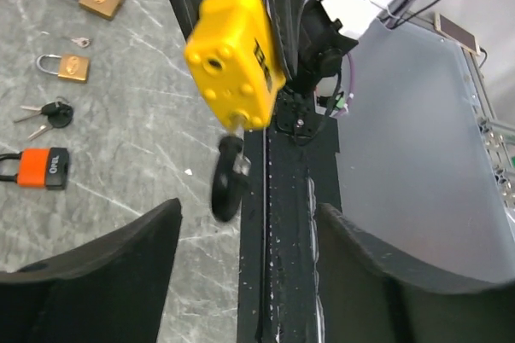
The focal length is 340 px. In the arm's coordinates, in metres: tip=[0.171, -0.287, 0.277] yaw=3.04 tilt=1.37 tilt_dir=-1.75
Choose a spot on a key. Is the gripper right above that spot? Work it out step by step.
Key: pixel (226, 187)
Going straight down, the gripper lands at: (175, 287)
Offset right in the image ≈ -0.017 m (measured parallel to the ground, though from here the point appears right of the landing spot)
Offset up in the image ≈ -0.002 m
Image right, in the arm's axes = (cos(yaw), sin(yaw)) = (cos(3.04), sin(3.04)) = (-0.995, 0.101)
Image up, in the arm's axes = (-sin(yaw), cos(yaw)) = (-0.101, -0.995)
Move = offset right · image right + offset up · image up = -0.017 · (-0.995, 0.101) + (-0.002) · (-0.101, -0.995) = (0.017, 0.000) m
Goal = tip + move = (0.171, -0.287) + (0.017, 0.000) = (0.188, -0.287) m
Length of the move = √(0.017² + 0.000²) = 0.017 m
Lined up (within 0.02 m)? 0.017 < 0.02, so yes
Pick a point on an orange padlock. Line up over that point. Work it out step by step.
Orange padlock: pixel (43, 166)
Going straight down, the gripper lands at: (175, 287)
Offset right in the image ≈ -0.155 m
Offset up in the image ≈ 0.108 m
Image right, in the arm's axes = (cos(yaw), sin(yaw)) = (cos(3.04), sin(3.04)) = (-0.995, 0.101)
Image up, in the arm's axes = (-sin(yaw), cos(yaw)) = (-0.101, -0.995)
Move = offset right · image right + offset up · image up = -0.155 · (-0.995, 0.101) + 0.108 · (-0.101, -0.995) = (0.143, -0.123) m
Goal = tip + move = (0.171, -0.287) + (0.143, -0.123) = (0.314, -0.410) m
Length of the move = √(0.143² + (-0.123)²) = 0.189 m
Lined up before moving (within 0.02 m)? 0.189 ≥ 0.02, so no
